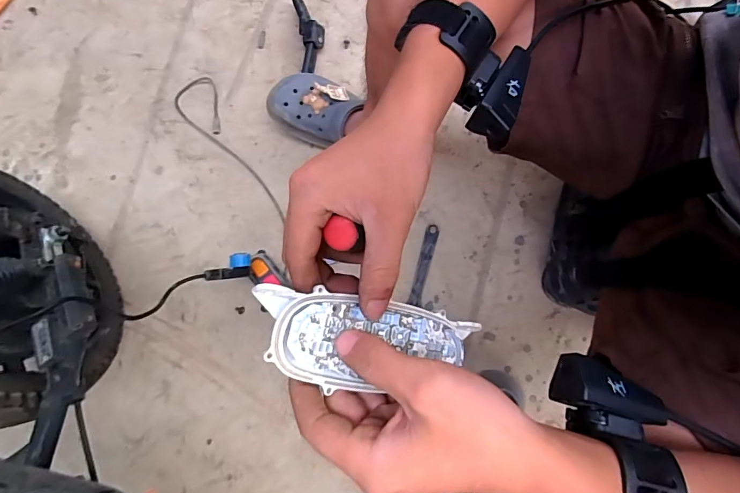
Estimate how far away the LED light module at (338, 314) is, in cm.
26.2
